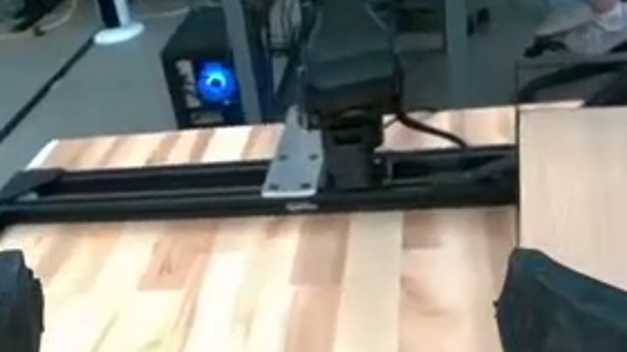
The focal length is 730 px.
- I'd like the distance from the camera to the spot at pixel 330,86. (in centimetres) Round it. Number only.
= 62
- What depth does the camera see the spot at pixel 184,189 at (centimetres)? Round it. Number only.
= 74
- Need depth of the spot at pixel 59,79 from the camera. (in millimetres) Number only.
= 3554
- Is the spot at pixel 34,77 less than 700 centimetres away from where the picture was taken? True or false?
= true
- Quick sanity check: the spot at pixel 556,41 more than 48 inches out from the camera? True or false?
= true
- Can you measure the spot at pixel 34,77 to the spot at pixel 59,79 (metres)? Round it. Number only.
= 0.21
